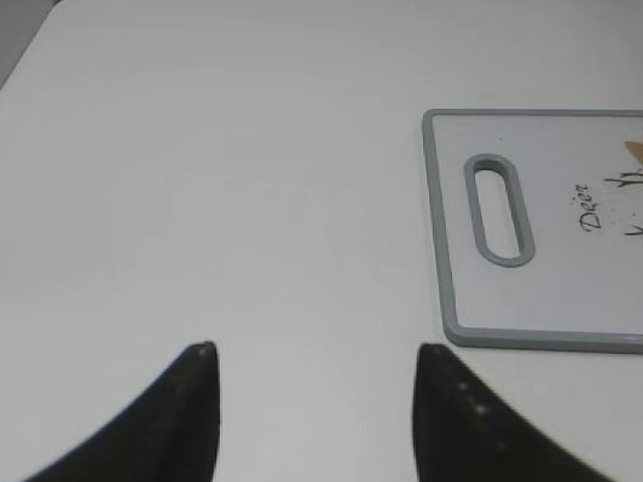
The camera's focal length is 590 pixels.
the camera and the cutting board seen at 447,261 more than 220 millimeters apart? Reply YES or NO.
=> YES
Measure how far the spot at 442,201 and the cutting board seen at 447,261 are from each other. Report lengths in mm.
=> About 58 millimeters.
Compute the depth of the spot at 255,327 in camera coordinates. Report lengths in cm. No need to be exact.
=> Maybe 39 centimeters.
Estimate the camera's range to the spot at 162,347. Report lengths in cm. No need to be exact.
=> Maybe 38 centimeters.
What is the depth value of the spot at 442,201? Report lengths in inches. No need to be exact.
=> The camera is 18 inches from the spot at 442,201.
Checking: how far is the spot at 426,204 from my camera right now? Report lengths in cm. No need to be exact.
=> Approximately 46 centimeters.
